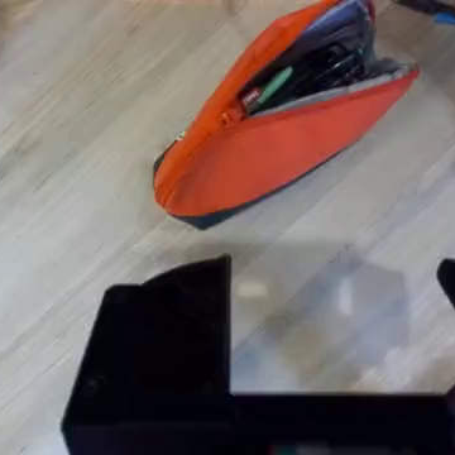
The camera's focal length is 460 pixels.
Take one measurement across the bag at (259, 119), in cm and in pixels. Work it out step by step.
True size ~ 21.8 cm
Opposite edges: (154, 194), (375, 38)
Size in the image = sqrt((375 - 154)**2 + (194 - 38)**2) = 271 px
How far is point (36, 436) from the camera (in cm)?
40.2
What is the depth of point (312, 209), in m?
0.41
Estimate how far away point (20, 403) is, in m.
0.41
